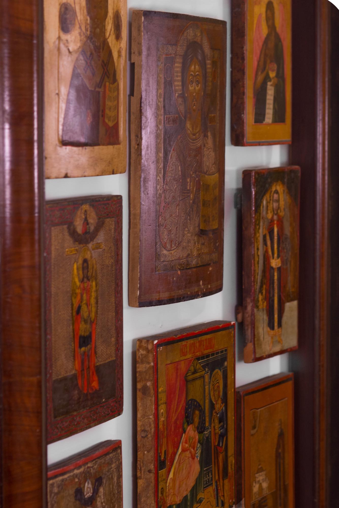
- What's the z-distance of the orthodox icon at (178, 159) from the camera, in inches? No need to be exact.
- Its depth is about 49 in.
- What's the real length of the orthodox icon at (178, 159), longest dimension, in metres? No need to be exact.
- I'd put the orthodox icon at (178, 159) at 0.33 m.
